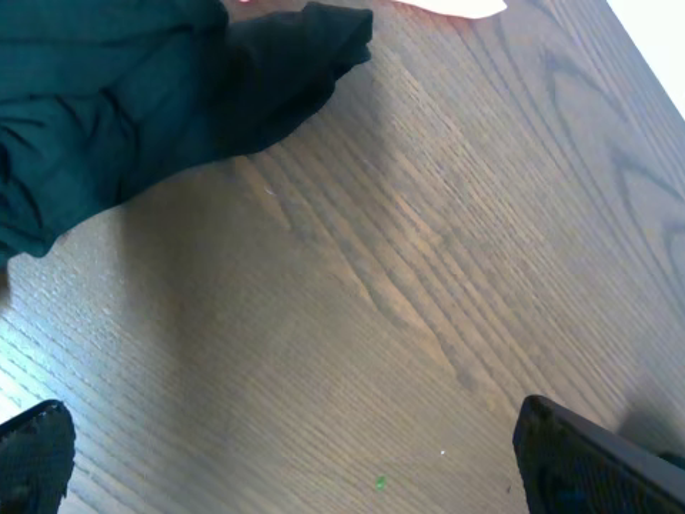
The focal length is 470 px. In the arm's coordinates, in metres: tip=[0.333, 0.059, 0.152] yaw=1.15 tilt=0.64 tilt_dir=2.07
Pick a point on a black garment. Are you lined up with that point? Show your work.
Black garment: pixel (19, 107)
Spot straight below the gripper: (153, 332)
Gap right in the image ≈ -0.061 m
Gap up in the image ≈ 0.093 m
Image right, in the arm's axes = (cos(yaw), sin(yaw)) = (cos(1.15), sin(1.15)) = (0.408, 0.913)
Image up, in the arm's axes = (-sin(yaw), cos(yaw)) = (-0.913, 0.408)
Move = gap right * image right + gap up * image up = -0.061 * (0.408, 0.913) + 0.093 * (-0.913, 0.408) = (-0.110, -0.018) m
Goal = tip + move = (0.333, 0.059) + (-0.110, -0.018) = (0.223, 0.041) m
Distance to move = sqrt((-0.110)^2 + (-0.018)^2) = 0.111 m
Lined up (within 0.02 m)? 0.111 >= 0.02, so no
